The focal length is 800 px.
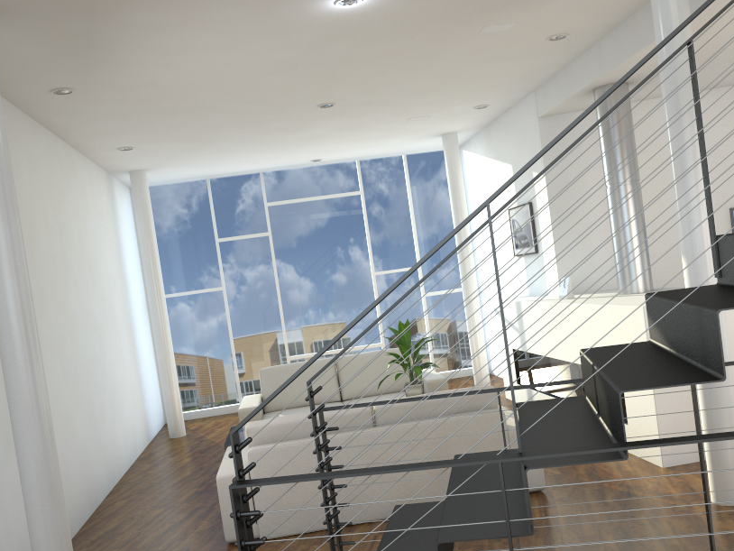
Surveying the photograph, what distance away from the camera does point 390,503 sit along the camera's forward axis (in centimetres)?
386

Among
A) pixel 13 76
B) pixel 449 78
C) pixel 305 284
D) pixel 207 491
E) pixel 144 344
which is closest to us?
pixel 13 76

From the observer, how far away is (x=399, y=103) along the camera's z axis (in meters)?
5.86

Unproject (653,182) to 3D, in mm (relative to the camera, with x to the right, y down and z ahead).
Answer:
(2126, -687, 5975)

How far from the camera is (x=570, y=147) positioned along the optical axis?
9.08ft

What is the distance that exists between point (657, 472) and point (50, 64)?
142 inches

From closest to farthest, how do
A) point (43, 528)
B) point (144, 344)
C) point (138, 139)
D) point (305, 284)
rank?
point (43, 528), point (138, 139), point (144, 344), point (305, 284)

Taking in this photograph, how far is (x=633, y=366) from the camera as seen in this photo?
7.44ft

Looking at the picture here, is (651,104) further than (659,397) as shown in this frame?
Yes

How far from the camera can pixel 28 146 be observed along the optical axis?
15.3 ft

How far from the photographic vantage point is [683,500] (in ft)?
11.6

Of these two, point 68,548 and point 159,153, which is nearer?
point 68,548

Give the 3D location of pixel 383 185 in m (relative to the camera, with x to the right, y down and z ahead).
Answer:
(0.17, -0.94, 8.45)

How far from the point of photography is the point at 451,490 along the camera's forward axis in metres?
2.45

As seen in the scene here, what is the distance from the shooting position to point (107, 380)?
18.9ft

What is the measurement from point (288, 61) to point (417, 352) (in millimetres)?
2038

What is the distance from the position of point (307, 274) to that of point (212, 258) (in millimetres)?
991

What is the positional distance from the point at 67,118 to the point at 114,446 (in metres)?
2.29

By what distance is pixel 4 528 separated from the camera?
11.0ft

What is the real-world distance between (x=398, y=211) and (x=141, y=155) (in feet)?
9.65

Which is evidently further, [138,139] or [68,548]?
[138,139]

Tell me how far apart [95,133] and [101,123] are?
0.29 metres

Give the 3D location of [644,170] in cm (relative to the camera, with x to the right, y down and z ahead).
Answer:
(206, -77, 598)
